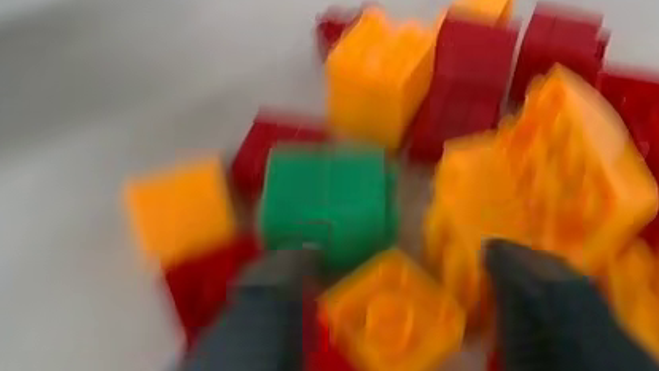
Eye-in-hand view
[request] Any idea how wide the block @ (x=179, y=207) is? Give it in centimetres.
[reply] 2.8 centimetres
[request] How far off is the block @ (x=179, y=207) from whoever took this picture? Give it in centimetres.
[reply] 17.9 centimetres
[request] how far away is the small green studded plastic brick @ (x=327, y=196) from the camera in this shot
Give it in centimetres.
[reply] 17.2 centimetres
